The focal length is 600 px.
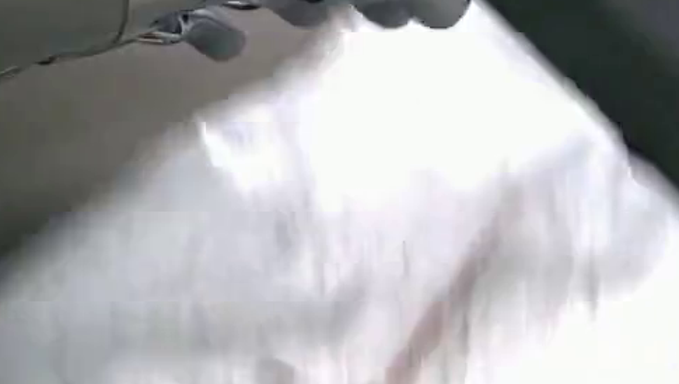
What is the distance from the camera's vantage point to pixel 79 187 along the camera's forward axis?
17.0cm

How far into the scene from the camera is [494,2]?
233 mm

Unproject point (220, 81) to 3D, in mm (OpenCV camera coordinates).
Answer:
(-45, -41, 222)

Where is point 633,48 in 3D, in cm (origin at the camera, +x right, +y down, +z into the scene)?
(10.5, -5.2, 21.6)

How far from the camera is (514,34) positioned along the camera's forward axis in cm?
23.6

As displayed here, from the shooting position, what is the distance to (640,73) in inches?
8.62

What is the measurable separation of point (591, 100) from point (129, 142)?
172mm

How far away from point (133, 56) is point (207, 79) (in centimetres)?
2.7

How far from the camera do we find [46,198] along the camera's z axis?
16.4cm

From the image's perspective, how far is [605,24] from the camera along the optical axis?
0.216 metres

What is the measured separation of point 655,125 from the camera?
8.90 inches

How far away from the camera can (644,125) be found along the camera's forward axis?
0.749 feet

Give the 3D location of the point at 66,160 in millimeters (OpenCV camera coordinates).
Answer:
(-81, -9, 173)

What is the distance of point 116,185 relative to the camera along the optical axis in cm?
17.7
